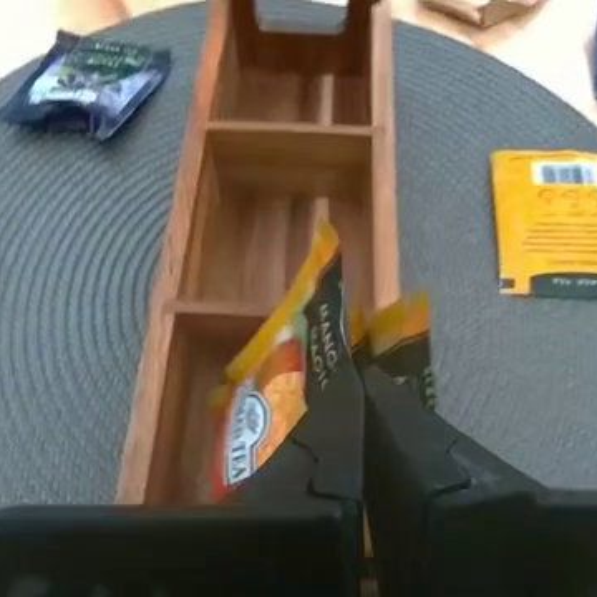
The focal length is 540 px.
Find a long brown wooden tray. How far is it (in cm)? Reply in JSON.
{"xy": [287, 160], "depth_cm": 21.6}
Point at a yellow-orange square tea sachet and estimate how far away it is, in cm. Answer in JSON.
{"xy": [574, 246], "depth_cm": 23.1}
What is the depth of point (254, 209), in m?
0.23
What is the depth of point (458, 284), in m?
0.23
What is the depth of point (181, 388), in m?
0.17
